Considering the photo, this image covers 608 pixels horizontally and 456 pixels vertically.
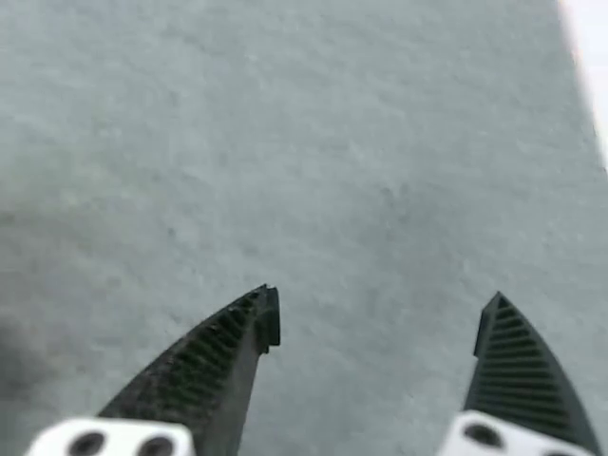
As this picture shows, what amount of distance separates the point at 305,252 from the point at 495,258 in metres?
0.169

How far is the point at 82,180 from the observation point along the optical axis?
12.42 inches

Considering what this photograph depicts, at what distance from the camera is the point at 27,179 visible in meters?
0.307

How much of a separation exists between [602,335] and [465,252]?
5.89 inches

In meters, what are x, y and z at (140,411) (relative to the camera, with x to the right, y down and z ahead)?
(-0.029, 0.035, 0.080)

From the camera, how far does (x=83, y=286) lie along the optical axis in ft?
0.991

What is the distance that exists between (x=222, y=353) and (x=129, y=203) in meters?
0.248

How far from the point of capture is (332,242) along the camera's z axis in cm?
34.7

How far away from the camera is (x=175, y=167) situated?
0.332 m

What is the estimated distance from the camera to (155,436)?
7.2cm

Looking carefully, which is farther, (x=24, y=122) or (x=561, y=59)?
(x=561, y=59)

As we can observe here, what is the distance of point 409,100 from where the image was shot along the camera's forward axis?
386 mm

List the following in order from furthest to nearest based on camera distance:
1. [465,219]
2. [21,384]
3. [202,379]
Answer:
[465,219]
[21,384]
[202,379]

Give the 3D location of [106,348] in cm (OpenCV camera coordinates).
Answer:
(-13.2, 8.7, 29.8)

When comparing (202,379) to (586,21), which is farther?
(586,21)

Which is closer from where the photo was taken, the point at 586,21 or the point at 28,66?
the point at 28,66

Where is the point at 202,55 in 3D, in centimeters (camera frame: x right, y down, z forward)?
(-7.8, -13.6, 35.4)

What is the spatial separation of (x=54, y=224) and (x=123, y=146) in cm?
7.4

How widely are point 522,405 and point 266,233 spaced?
0.867 ft

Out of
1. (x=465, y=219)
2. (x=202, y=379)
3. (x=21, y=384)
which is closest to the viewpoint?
(x=202, y=379)

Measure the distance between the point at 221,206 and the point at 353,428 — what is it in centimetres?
19.5

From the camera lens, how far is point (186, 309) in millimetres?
314

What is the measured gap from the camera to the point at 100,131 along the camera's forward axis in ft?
1.066
